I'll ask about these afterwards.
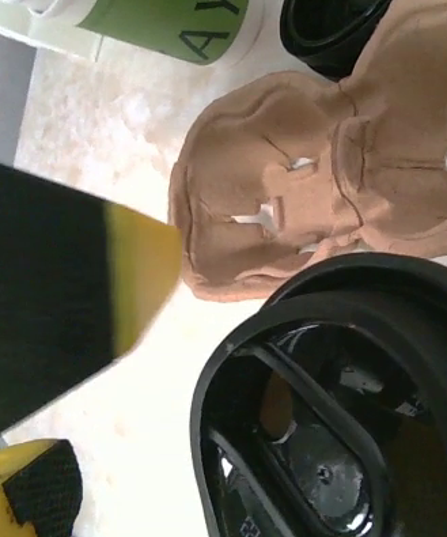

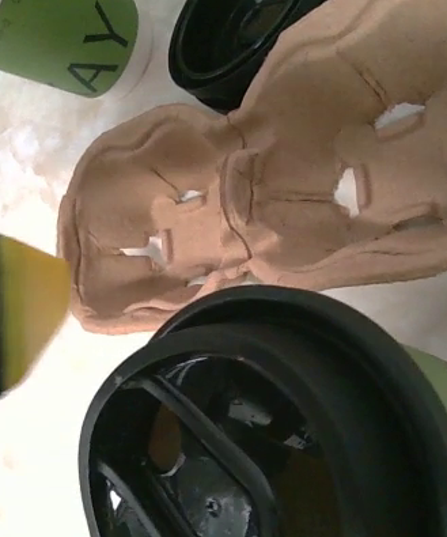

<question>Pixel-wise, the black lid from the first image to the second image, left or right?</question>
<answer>Left</answer>
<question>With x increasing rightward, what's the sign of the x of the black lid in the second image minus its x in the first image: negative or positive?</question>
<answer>Negative</answer>
